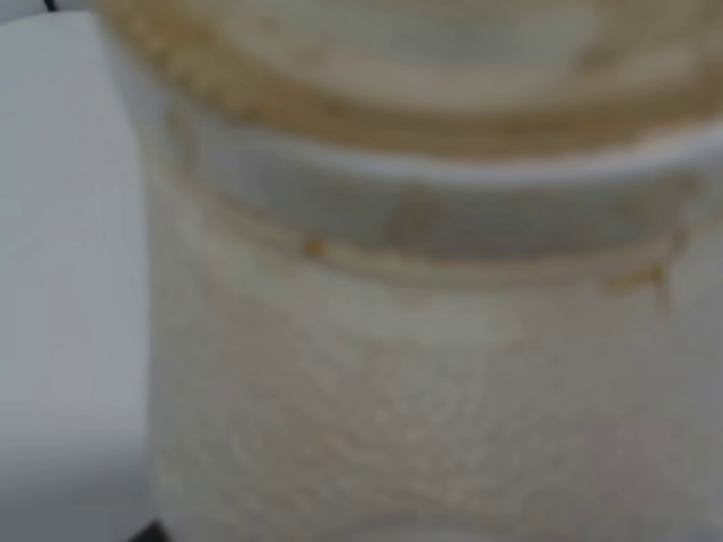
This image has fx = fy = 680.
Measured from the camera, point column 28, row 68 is 21.0cm away.
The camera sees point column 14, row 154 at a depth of 18.4cm.
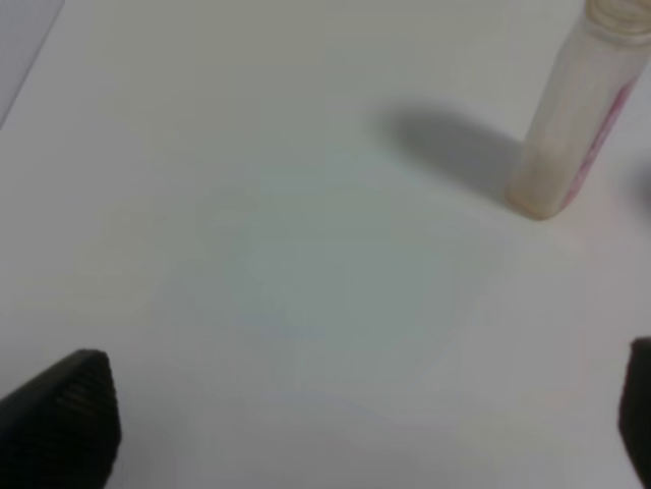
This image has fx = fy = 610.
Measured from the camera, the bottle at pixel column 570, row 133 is 33.8cm away.
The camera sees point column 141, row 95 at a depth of 45.7cm.
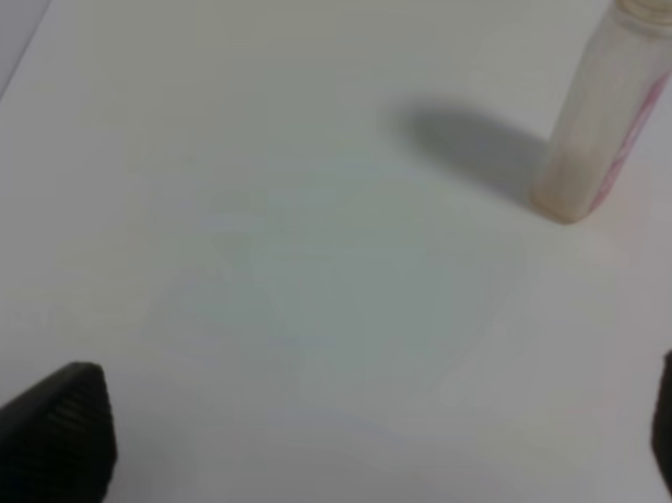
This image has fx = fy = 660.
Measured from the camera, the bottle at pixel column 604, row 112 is 32.6cm away.
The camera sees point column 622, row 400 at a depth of 32.6cm.
